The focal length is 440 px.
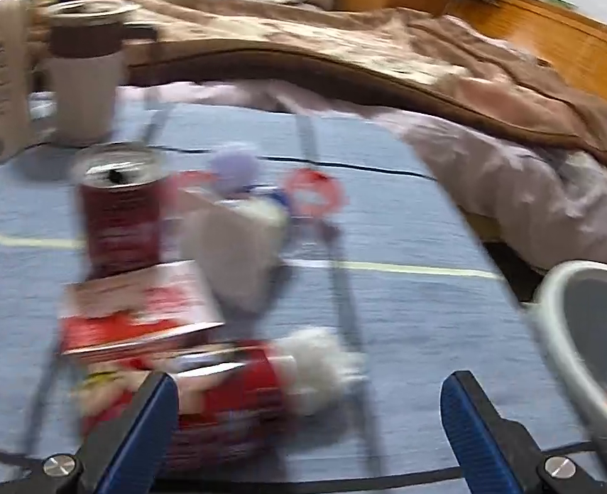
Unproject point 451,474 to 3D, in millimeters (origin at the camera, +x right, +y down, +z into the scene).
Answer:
(71, 108, 181)

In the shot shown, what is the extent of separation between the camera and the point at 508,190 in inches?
30.41

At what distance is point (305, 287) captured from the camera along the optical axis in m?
0.27

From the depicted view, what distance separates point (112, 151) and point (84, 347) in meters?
0.10

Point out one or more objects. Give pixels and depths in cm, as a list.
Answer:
- upright red can [119, 214]: 19.2 cm
- mug [86, 79]: 34.5 cm
- red carton [135, 311]: 19.3 cm
- white milk carton [236, 248]: 23.0 cm
- crushed red can [223, 409]: 14.8 cm
- white paper wad [320, 372]: 18.6 cm

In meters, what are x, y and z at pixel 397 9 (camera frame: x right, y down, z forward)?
(0.448, -1.139, 1.841)

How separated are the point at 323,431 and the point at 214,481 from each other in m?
0.06

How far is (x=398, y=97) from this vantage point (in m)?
0.71

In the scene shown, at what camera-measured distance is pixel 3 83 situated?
12.11 inches

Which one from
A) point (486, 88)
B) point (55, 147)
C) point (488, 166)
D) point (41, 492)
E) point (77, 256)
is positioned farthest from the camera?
point (486, 88)

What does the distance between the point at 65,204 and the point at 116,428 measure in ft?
0.88

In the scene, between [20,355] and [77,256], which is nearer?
[20,355]

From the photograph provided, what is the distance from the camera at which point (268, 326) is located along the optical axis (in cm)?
24.1

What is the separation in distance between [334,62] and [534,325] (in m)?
0.53

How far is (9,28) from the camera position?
28.9 centimetres

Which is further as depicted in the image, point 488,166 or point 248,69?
point 488,166

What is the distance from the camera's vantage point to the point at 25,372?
0.18 metres

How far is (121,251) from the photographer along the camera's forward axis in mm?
202
